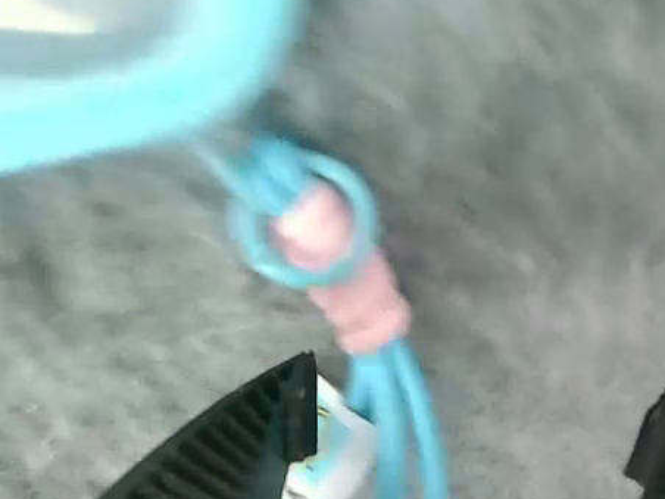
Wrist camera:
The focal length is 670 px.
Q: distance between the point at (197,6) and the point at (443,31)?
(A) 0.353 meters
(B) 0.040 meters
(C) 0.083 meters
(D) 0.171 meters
(B) 0.040 meters

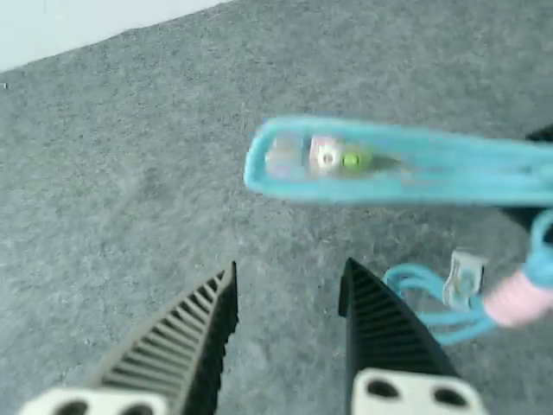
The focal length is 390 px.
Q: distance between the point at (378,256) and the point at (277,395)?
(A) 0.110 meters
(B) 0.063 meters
(A) 0.110 meters

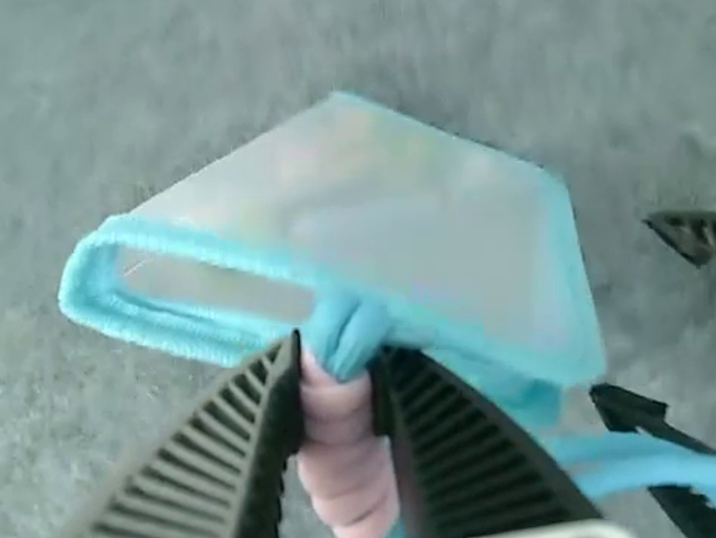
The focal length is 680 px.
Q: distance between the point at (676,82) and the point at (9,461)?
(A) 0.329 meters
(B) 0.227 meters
(A) 0.329 meters

